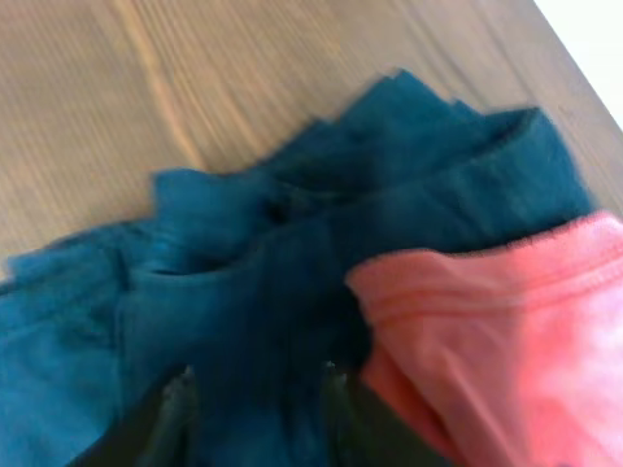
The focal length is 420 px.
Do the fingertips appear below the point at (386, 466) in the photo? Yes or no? No.
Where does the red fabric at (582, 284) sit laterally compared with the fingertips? 118 mm right, roughly.
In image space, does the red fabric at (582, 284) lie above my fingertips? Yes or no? Yes.
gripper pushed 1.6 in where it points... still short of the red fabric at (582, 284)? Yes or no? Yes.
